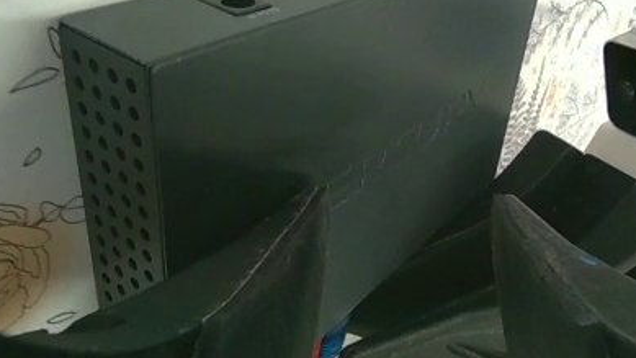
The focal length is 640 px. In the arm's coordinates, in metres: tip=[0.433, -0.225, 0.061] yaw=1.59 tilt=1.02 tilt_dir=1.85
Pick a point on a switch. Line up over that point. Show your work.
Switch: pixel (327, 72)
Going straight down, the gripper lands at: (337, 174)
Gap right in the image: about 0.000 m
Gap up in the image: about 0.031 m
Image right, in the arm's axes = (cos(yaw), sin(yaw)) = (cos(1.59), sin(1.59)) = (-0.019, 1.000)
Image up, in the arm's axes = (-sin(yaw), cos(yaw)) = (-1.000, -0.019)
Move = gap right * image right + gap up * image up = 0.000 * (-0.019, 1.000) + 0.031 * (-1.000, -0.019) = (-0.031, -0.001) m
Goal = tip + move = (0.433, -0.225) + (-0.031, -0.001) = (0.402, -0.226) m
Distance to move = sqrt((-0.031)^2 + (-0.001)^2) = 0.031 m
Lined up before moving (within 0.02 m)? 0.031 >= 0.02, so no
